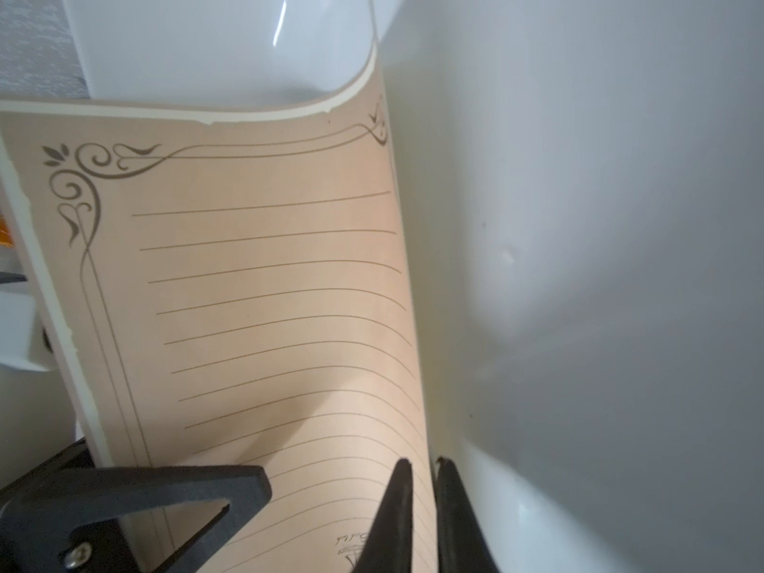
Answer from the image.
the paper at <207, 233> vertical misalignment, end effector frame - 2.1 inches up.
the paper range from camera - 4.3 inches.
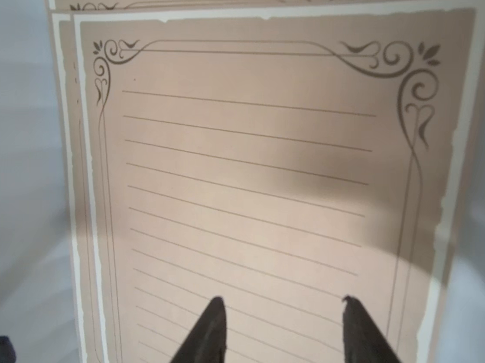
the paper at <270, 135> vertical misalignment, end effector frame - 1.4 inches up.
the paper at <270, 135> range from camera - 4.7 inches.
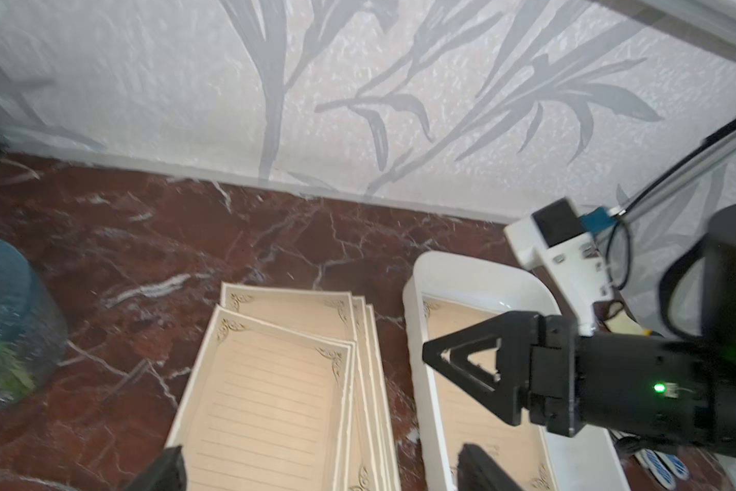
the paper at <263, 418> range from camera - 15.6 inches.
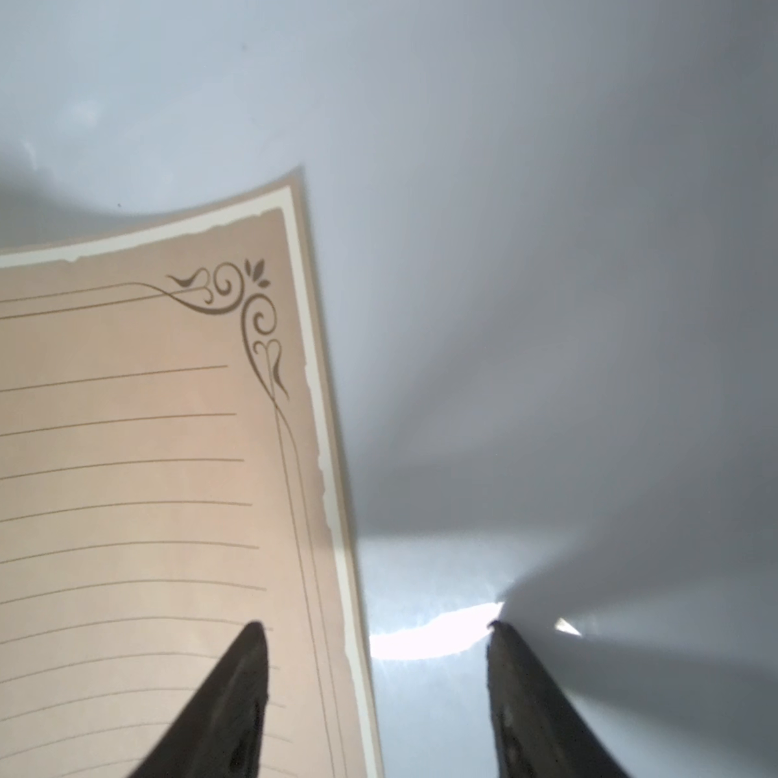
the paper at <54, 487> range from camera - 5.2 inches.
